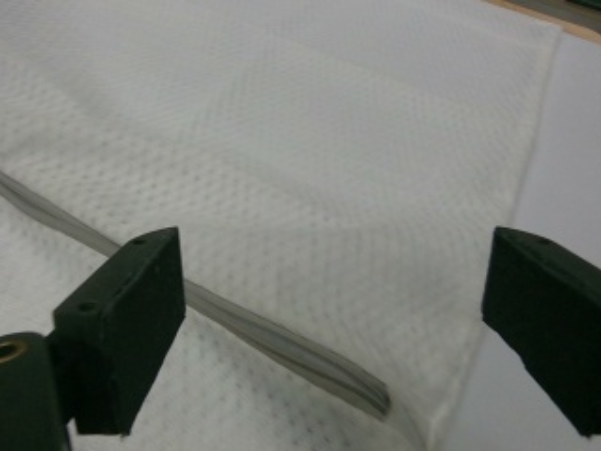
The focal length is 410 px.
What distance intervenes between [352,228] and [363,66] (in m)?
0.153

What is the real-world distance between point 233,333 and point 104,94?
0.170 m

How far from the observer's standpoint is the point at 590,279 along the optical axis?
7.2cm

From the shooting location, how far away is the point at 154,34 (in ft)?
0.940

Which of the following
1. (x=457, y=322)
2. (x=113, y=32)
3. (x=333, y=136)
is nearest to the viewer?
(x=457, y=322)

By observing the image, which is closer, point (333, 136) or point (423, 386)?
point (423, 386)

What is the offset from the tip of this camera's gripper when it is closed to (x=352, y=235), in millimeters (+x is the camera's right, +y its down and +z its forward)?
(16, -2, 83)

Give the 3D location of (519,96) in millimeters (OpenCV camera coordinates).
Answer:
(160, -94, 297)

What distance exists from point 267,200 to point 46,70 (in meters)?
0.168

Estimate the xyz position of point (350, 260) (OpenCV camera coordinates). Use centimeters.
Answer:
(2.3, 1.6, 18.7)

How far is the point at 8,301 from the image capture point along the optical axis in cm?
15.5

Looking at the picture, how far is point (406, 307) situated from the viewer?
6.90 inches

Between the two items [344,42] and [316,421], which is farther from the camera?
[344,42]

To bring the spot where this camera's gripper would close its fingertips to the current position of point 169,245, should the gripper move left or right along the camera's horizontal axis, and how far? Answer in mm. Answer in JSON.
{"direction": "left", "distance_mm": 36}

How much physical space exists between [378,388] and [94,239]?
13.1 cm

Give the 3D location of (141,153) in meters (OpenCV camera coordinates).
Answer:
(-0.081, -0.037, 0.208)

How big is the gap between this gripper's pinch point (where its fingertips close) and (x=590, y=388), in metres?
0.063

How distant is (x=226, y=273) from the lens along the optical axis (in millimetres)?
174

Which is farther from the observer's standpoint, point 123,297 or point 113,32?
point 113,32

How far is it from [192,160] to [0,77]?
13.2 centimetres

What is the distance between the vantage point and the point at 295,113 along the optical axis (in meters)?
0.251

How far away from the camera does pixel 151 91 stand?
24.8 centimetres

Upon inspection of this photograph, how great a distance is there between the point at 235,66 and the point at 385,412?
9.03 inches

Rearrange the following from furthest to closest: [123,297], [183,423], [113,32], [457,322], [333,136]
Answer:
1. [113,32]
2. [333,136]
3. [457,322]
4. [183,423]
5. [123,297]

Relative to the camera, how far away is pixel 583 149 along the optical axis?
26.7 centimetres

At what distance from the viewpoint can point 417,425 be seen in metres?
0.144

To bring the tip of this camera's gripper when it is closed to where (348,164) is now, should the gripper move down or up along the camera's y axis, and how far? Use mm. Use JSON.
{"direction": "up", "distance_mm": 41}
